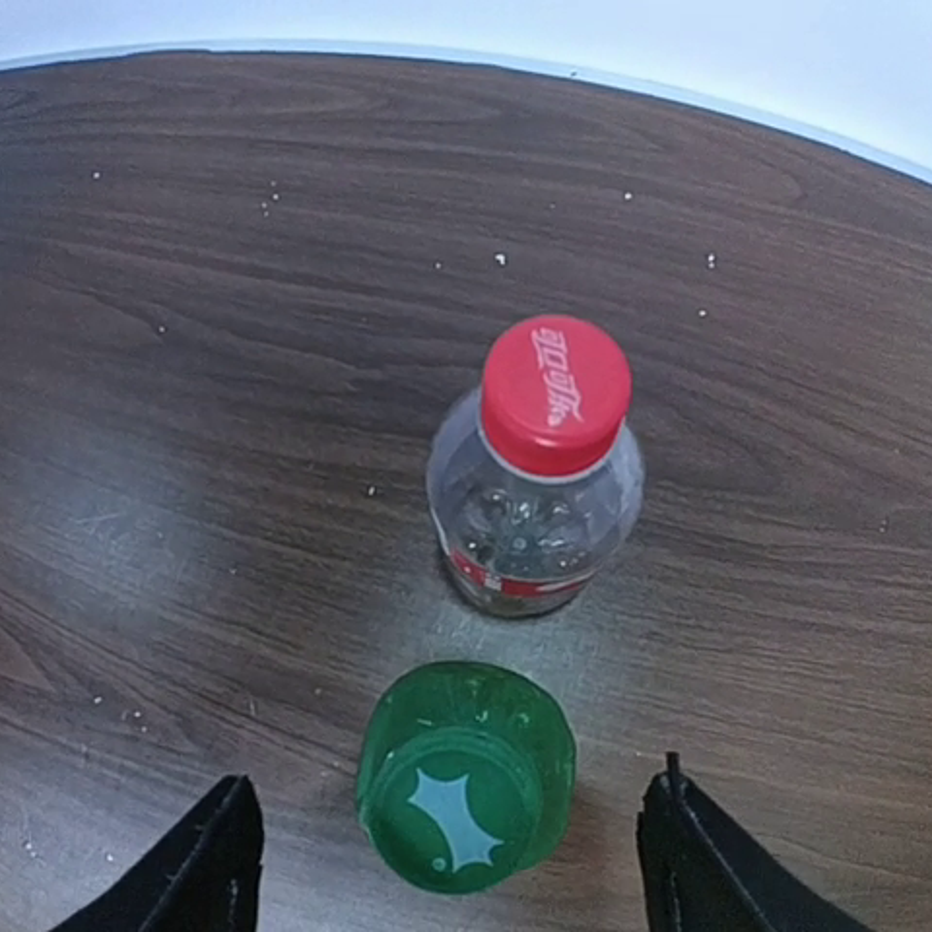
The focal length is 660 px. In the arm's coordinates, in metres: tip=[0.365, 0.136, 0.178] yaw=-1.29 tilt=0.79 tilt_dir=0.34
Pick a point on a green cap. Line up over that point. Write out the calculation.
Green cap: at (451, 814)
Spot straight below the gripper: (454, 808)
Error right in the picture ≈ -0.001 m
Error up in the picture ≈ -0.002 m
Picture right, in the arm's axes = (cos(yaw), sin(yaw)) = (cos(-1.29), sin(-1.29)) = (0.277, -0.961)
Picture up, in the arm's axes = (-sin(yaw), cos(yaw)) = (0.961, 0.277)
Move = error right * picture right + error up * picture up = -0.001 * (0.277, -0.961) + (-0.002) * (0.961, 0.277) = (-0.002, 0.000) m
Goal = tip + move = (0.365, 0.136) + (-0.002, 0.000) = (0.363, 0.136) m
Length of the move = sqrt((-0.002)^2 + 0.000^2) = 0.002 m
Lined up before moving (within 0.02 m)? 0.002 < 0.02, so yes
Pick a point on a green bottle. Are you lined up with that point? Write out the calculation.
Green bottle: at (466, 748)
Spot straight below the gripper: (454, 808)
Error right in the picture ≈ 0.003 m
Error up in the picture ≈ 0.010 m
Picture right, in the arm's axes = (cos(yaw), sin(yaw)) = (cos(-1.29), sin(-1.29)) = (0.277, -0.961)
Picture up, in the arm's axes = (-sin(yaw), cos(yaw)) = (0.961, 0.277)
Move = error right * picture right + error up * picture up = 0.003 * (0.277, -0.961) + 0.010 * (0.961, 0.277) = (0.010, 0.000) m
Goal = tip + move = (0.365, 0.136) + (0.010, 0.000) = (0.375, 0.136) m
Length of the move = sqrt(0.010^2 + 0.000^2) = 0.010 m
Lined up (within 0.02 m)? 0.010 < 0.02, so yes
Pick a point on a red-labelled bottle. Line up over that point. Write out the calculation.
Red-labelled bottle: at (536, 461)
Spot straight below the gripper: (454, 808)
Error right in the picture ≈ 0.017 m
Error up in the picture ≈ 0.064 m
Picture right, in the arm's axes = (cos(yaw), sin(yaw)) = (cos(-1.29), sin(-1.29)) = (0.277, -0.961)
Picture up, in the arm's axes = (-sin(yaw), cos(yaw)) = (0.961, 0.277)
Move = error right * picture right + error up * picture up = 0.017 * (0.277, -0.961) + 0.064 * (0.961, 0.277) = (0.066, 0.001) m
Goal = tip + move = (0.365, 0.136) + (0.066, 0.001) = (0.431, 0.137) m
Length of the move = sqrt(0.066^2 + 0.001^2) = 0.066 m
Lined up before moving (within 0.02 m)? 0.066 >= 0.02, so no
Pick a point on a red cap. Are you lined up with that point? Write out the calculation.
Red cap: at (558, 373)
Spot straight below the gripper: (454, 808)
Error right in the picture ≈ 0.021 m
Error up in the picture ≈ 0.078 m
Picture right, in the arm's axes = (cos(yaw), sin(yaw)) = (cos(-1.29), sin(-1.29)) = (0.277, -0.961)
Picture up, in the arm's axes = (-sin(yaw), cos(yaw)) = (0.961, 0.277)
Move = error right * picture right + error up * picture up = 0.021 * (0.277, -0.961) + 0.078 * (0.961, 0.277) = (0.081, 0.001) m
Goal = tip + move = (0.365, 0.136) + (0.081, 0.001) = (0.446, 0.137) m
Length of the move = sqrt(0.081^2 + 0.001^2) = 0.081 m
Lined up (within 0.02 m)? 0.081 >= 0.02, so no
